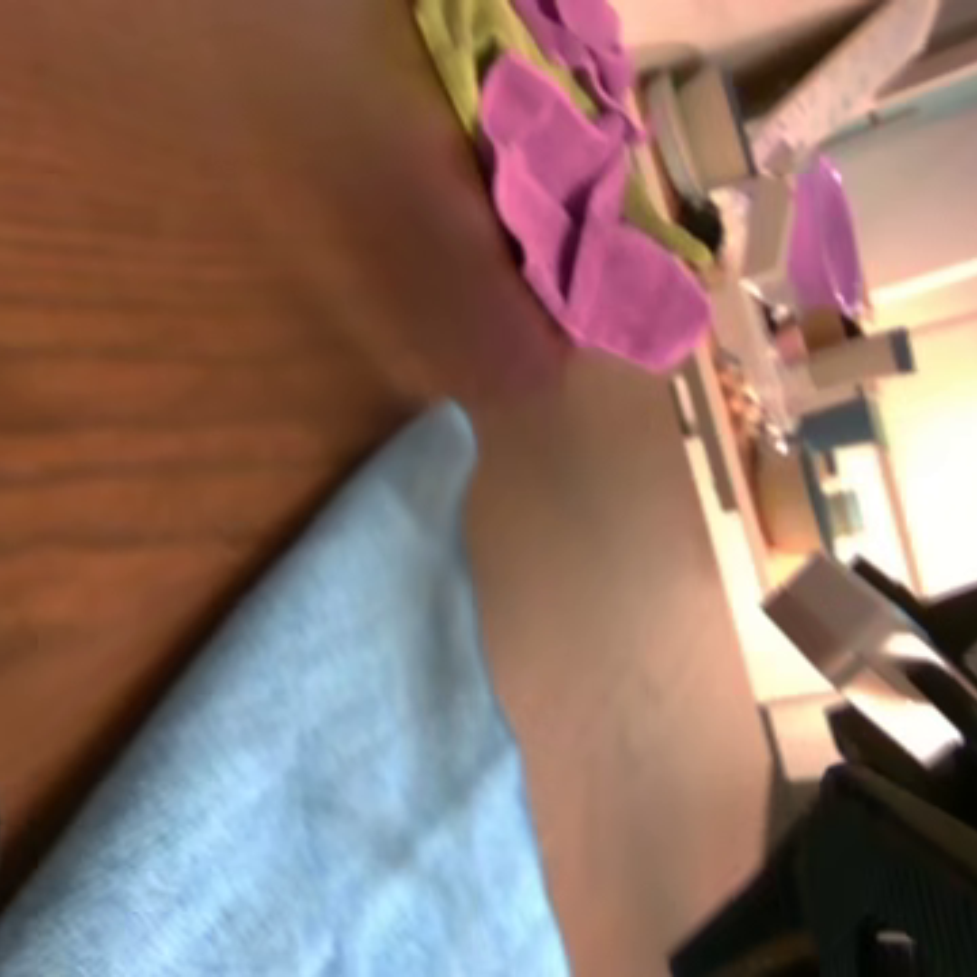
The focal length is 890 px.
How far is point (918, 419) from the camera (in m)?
3.061
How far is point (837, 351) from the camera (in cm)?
171.3
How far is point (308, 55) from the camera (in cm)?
35.5
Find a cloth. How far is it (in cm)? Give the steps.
Pixel: (617, 289)
Edges: (497, 62), (657, 366)
Span in the image = √((657 - 497)² + (366 - 62)²) = 344 px
Actual span ≈ 22.7 cm
Depth = focal length × actual span / span in the image = 890 × 22.7 / 344 = 58.7 cm
